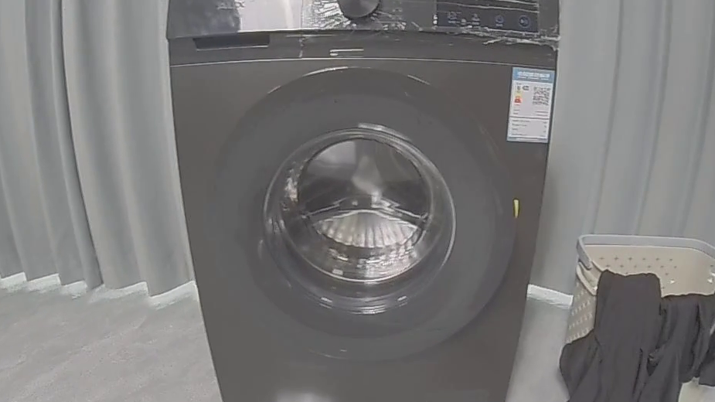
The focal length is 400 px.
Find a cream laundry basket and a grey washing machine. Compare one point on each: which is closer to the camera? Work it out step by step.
Cream laundry basket: pixel (690, 267), depth ≈ 88.9 cm
Grey washing machine: pixel (360, 123), depth ≈ 57.1 cm
Depths: 57.1 < 88.9
Closer to the camera: grey washing machine
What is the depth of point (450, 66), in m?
0.552
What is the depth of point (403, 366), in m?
0.727
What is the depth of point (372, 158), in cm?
64.8
